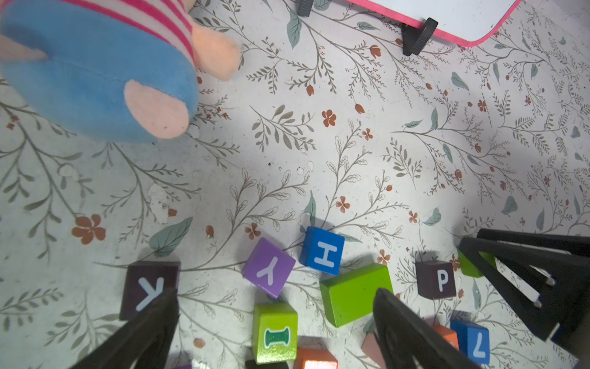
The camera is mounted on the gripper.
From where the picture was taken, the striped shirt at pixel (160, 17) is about 4.1 inches away.
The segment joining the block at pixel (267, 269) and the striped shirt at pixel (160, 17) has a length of 6.1 inches.
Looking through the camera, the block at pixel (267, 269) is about 5.9 inches away.
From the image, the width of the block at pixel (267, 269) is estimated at 1.3 inches.
